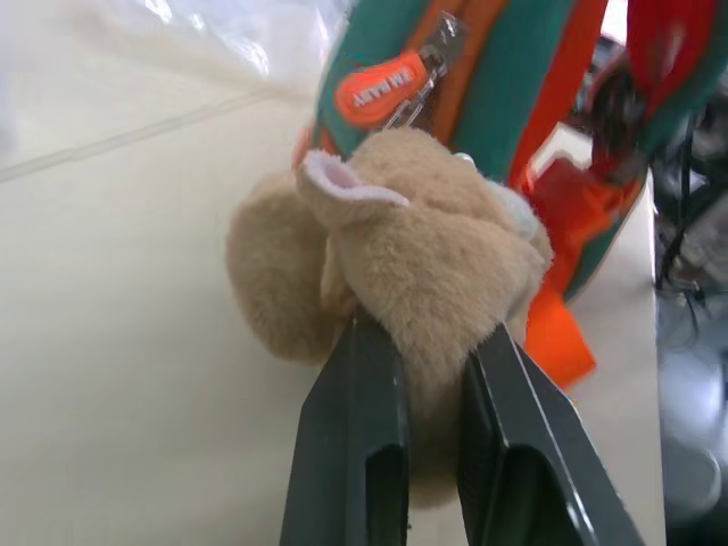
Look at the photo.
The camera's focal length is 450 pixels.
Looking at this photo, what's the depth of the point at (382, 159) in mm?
91
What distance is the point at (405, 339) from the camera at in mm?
68
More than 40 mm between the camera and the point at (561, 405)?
yes
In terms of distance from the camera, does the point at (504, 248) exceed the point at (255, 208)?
no
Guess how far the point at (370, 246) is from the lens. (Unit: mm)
75
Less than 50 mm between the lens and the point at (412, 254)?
no
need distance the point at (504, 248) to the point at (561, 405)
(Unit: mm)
28
